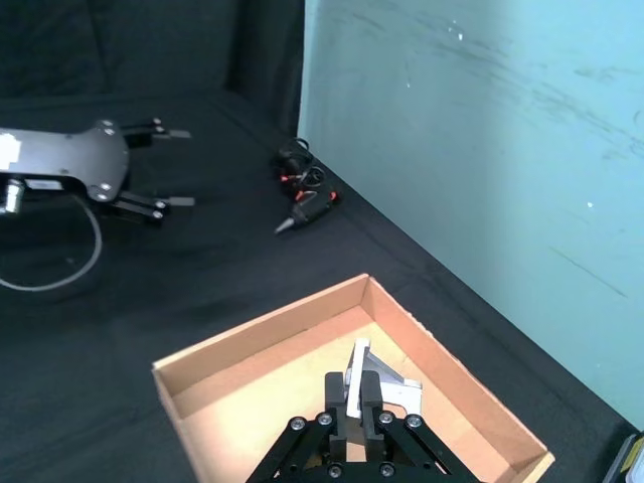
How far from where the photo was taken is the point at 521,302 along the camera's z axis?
702mm

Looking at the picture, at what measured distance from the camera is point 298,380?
0.324 m

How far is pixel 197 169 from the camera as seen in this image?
0.544m

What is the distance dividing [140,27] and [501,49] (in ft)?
2.092

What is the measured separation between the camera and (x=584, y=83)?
21.10 inches

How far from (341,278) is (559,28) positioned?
0.470m

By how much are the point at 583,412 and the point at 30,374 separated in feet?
1.486

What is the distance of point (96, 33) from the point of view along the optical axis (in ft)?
2.314

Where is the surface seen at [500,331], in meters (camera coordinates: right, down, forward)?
(0.184, 0.091, 0.404)

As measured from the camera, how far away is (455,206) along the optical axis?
76.8cm

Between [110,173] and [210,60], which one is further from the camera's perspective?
[210,60]

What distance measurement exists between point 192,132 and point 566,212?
590 mm

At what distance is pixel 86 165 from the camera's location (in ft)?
1.013

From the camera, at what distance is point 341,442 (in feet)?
0.426

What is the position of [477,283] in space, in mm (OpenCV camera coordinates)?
(305, 80, 772)

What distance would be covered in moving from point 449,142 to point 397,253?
1.197 ft

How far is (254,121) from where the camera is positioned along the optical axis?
0.686 m

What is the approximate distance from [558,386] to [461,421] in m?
0.114

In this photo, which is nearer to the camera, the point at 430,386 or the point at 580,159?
the point at 430,386

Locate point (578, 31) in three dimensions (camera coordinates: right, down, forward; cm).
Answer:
(34.5, -28.3, 52.7)

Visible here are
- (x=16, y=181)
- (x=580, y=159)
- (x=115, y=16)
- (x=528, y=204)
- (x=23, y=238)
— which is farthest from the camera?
(x=115, y=16)

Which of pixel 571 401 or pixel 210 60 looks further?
pixel 210 60

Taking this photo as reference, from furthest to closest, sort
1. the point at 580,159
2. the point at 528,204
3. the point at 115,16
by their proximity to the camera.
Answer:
the point at 115,16 > the point at 528,204 > the point at 580,159
